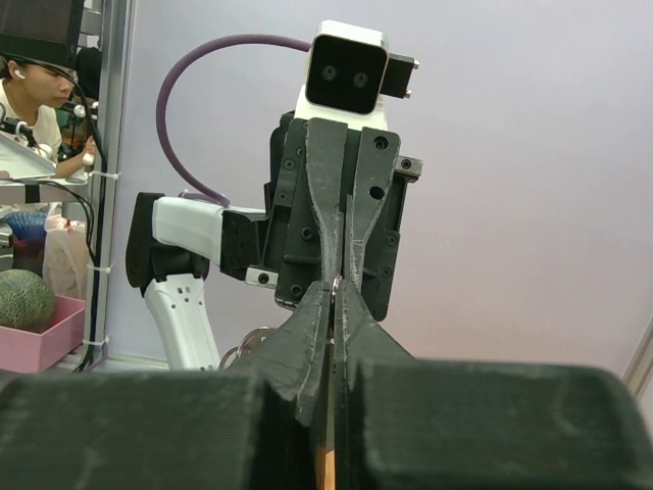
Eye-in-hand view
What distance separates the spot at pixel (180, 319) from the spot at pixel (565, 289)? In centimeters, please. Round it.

67 cm

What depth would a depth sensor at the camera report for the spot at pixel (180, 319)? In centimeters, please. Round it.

52 cm

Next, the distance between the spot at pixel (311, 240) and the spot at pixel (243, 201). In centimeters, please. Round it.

52 cm

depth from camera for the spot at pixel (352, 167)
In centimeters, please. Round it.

22 cm

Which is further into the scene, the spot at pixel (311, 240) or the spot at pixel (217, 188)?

the spot at pixel (217, 188)

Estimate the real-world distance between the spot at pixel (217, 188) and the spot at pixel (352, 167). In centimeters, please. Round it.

54 cm

